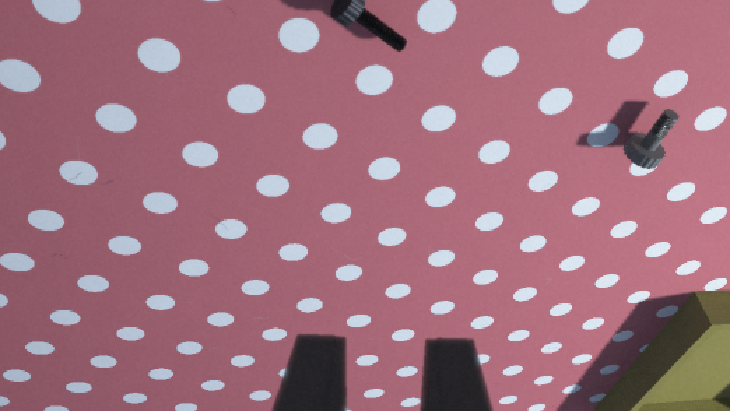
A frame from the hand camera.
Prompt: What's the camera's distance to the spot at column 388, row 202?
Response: 35.4 cm, roughly.

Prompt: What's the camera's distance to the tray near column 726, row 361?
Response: 55.6 cm, roughly.

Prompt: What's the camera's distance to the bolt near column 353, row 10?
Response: 25.0 cm, roughly.

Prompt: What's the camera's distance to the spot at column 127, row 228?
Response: 34.6 cm, roughly.

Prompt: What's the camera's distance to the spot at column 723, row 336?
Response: 51.9 cm, roughly.

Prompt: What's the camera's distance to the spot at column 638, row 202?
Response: 38.0 cm, roughly.

